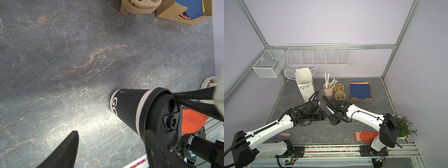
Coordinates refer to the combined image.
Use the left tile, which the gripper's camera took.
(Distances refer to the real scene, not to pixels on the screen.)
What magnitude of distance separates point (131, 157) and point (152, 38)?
331mm

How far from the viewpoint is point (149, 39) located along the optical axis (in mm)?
289

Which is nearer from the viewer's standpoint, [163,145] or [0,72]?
[163,145]

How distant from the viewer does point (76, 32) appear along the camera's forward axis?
202mm

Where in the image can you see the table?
(46, 58)

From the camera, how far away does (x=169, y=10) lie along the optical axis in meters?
0.27

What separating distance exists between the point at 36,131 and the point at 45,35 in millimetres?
173

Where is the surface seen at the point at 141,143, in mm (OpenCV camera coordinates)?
(85, 163, 280)

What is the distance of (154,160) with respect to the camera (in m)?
0.08

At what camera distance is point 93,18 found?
0.713 ft

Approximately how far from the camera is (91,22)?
0.22 m

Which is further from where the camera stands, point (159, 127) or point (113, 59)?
point (113, 59)

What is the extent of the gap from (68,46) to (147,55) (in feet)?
0.72

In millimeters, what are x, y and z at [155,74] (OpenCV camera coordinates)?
(135, -28, 300)

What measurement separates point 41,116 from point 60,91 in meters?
0.05

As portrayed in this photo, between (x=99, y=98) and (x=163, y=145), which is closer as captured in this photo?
(x=163, y=145)

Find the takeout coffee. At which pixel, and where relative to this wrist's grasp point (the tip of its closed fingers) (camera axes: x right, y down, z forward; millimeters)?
[129,108], offset (32, -11, 65)

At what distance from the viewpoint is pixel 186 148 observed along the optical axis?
0.35 m

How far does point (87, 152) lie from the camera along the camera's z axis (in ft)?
0.71
